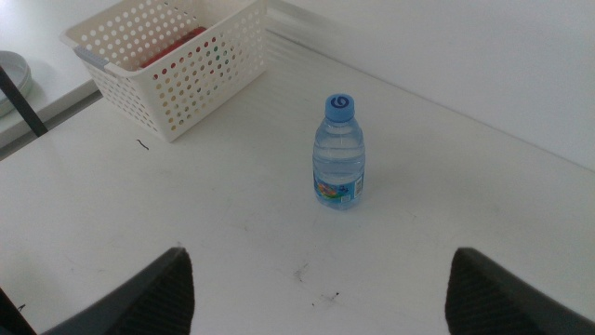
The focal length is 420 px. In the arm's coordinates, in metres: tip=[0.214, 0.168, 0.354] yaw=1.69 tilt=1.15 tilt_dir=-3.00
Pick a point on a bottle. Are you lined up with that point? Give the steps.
Bottle: pixel (339, 149)
Going straight down, the gripper lands: below the image
Error right in the image ≈ 0.032 m
Error up in the image ≈ 0.289 m
Image right, in the arm's axes = (cos(yaw), sin(yaw)) = (cos(1.69), sin(1.69)) = (-0.119, 0.993)
Image up, in the arm's axes = (-sin(yaw), cos(yaw)) = (-0.993, -0.119)
Move = error right × image right + error up × image up = 0.032 × (-0.119, 0.993) + 0.289 × (-0.993, -0.119) = (-0.291, -0.003) m
Target = tip + move = (0.214, 0.168) + (-0.291, -0.003) = (-0.077, 0.165) m
Distance to move = √((-0.291)² + (-0.003)²) = 0.291 m
Lined up (within 0.02 m)? 0.291 ≥ 0.02, so no
